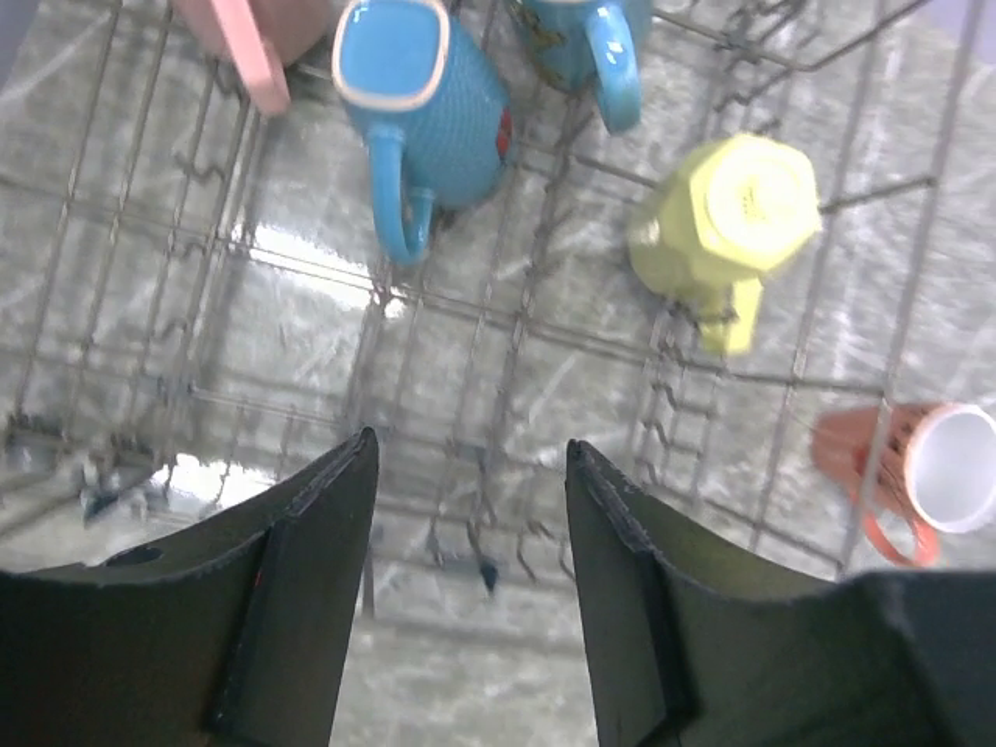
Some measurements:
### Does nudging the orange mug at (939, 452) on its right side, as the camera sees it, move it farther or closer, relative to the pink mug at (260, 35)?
closer

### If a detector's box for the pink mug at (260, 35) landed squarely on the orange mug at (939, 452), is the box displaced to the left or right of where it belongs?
right

